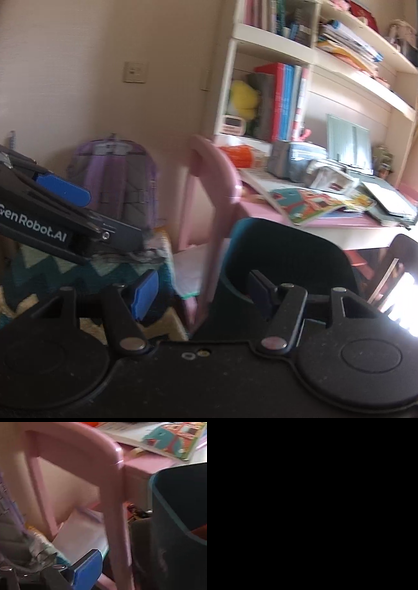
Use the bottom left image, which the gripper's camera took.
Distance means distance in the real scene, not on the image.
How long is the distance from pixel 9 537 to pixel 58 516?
357 millimetres

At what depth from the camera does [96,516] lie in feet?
3.454

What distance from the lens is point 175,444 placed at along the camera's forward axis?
1.632 feet

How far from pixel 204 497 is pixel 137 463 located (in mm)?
165

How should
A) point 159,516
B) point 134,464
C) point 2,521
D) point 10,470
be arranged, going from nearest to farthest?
point 159,516 → point 134,464 → point 2,521 → point 10,470

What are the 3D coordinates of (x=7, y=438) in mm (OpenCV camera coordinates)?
(-346, -225, 776)

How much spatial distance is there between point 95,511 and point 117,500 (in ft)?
1.877

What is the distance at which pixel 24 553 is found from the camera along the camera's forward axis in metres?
0.711

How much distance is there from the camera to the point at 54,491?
974 millimetres

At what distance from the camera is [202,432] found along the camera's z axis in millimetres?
517

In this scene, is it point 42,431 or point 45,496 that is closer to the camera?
point 42,431

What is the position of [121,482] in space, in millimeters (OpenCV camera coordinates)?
(38, -48, 495)

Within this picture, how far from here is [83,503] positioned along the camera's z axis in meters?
1.126

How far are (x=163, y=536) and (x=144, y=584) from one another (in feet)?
0.869

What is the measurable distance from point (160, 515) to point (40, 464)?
24.25 inches

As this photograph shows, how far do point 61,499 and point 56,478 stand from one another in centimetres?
9.7

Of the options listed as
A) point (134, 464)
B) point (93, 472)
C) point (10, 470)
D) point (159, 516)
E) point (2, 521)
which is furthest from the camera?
point (10, 470)

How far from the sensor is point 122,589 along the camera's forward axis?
714 mm

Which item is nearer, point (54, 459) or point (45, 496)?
point (54, 459)

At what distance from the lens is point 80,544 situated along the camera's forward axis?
0.937 metres

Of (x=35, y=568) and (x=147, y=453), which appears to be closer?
(x=147, y=453)

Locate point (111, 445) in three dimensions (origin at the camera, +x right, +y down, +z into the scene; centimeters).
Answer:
(1.2, -11.6, 45.4)

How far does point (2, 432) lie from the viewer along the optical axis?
29.69 inches
